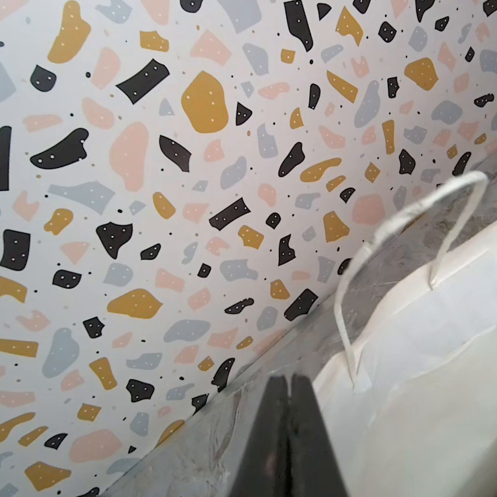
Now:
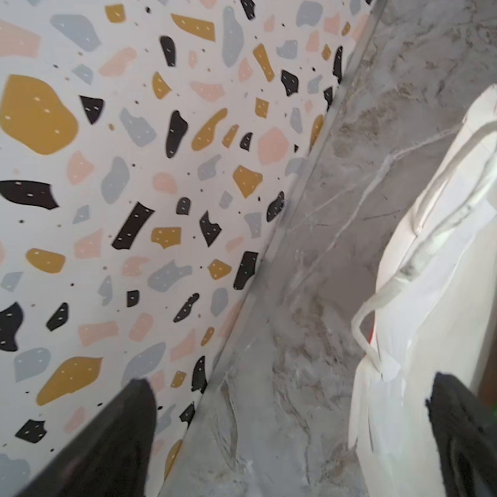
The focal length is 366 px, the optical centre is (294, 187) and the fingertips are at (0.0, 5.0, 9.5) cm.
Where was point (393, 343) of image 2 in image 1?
[376, 368]
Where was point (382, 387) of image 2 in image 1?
[350, 395]
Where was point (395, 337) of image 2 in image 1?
[381, 365]
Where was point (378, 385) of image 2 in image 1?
[347, 391]
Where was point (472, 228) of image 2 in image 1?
[490, 313]
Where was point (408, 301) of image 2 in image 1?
[403, 343]
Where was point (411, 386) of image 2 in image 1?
[381, 424]
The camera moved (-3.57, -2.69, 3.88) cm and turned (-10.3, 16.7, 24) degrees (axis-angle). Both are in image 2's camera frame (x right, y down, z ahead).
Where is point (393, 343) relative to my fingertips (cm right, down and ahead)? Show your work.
Same point in image 1: (376, 368)
Lens distortion: small
With the camera's turn undone = (376, 368) rotated by (10.3, -16.7, -24) degrees = (316, 265)
Disparity in y = 265 - 343 = -78 px
Pixels from centre = 265 - 187 = 78 px
Depth = (focal length * move down - pixels from centre * move ahead) / disparity = (366 * (-2.69) - 78 * 3.88) / (-78) = (-984.54 - 302.64) / (-78) = -1287.18 / (-78) = 16.5 cm
Right of the camera ≈ 4.5 cm
Down from the camera ≈ 6.6 cm
Offset = (right, down, depth) - fingertips = (4.5, 6.6, 16.5) - (0.0, 5.0, 9.5) = (4.5, 1.6, 7.0) cm
Between the fingers? no
